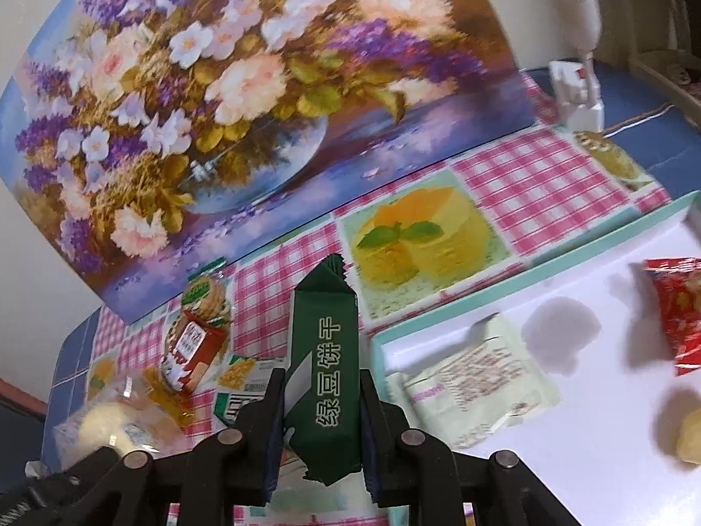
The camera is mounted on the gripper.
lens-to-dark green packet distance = 10.9 centimetres.
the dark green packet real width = 2.4 centimetres.
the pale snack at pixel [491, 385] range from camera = 14.2 centimetres.
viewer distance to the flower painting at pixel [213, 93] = 22.7 centimetres.
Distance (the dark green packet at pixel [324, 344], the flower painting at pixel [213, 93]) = 24.9 centimetres.
